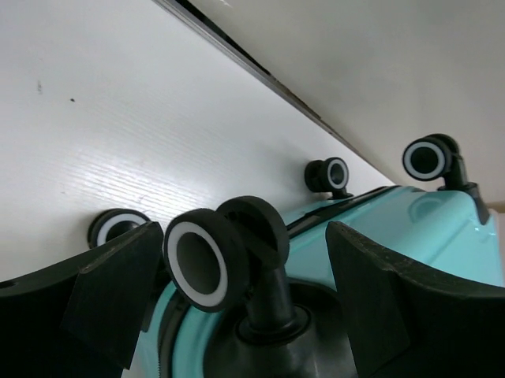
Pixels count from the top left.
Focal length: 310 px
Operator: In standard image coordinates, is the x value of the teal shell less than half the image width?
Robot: no
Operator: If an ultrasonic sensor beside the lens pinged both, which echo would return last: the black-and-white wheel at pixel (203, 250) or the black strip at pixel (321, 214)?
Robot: the black strip
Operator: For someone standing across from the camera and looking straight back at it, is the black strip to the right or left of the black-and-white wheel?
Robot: left
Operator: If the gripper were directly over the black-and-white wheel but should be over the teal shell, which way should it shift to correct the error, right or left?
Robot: right
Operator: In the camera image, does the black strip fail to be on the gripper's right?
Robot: no
